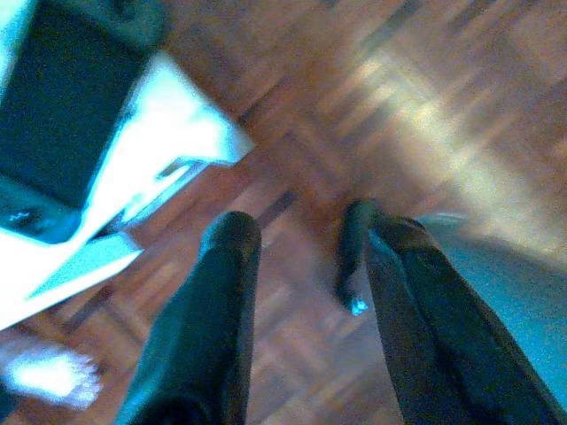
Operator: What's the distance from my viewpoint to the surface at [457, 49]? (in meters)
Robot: Roughly 0.61 meters.
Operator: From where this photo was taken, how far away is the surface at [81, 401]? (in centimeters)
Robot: Roughly 70 centimeters.
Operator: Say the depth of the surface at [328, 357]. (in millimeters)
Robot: Roughly 683 millimeters.
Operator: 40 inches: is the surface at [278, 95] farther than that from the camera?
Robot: No.
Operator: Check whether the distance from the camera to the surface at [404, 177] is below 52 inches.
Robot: Yes.
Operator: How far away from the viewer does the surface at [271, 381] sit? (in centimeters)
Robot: Roughly 69 centimeters.
